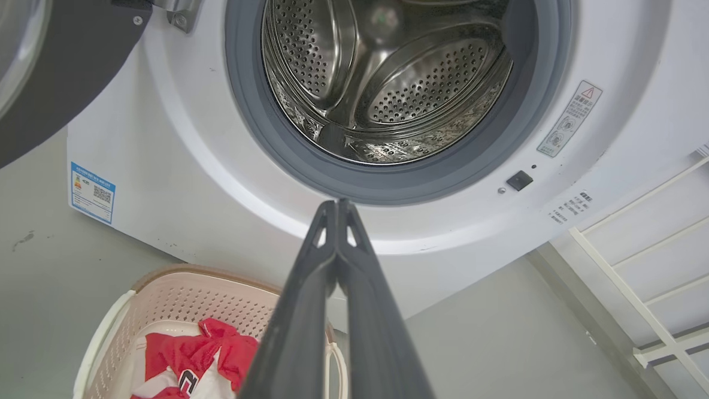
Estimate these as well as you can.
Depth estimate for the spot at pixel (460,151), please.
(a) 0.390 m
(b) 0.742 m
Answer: a
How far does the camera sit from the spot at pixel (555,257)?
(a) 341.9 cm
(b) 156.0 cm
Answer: b
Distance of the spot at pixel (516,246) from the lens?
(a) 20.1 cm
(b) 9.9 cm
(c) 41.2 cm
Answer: c
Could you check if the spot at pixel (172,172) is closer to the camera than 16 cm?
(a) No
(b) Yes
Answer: a
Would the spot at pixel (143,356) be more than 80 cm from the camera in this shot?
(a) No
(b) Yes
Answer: a
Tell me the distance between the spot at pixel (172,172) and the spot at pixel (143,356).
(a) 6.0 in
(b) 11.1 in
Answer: b
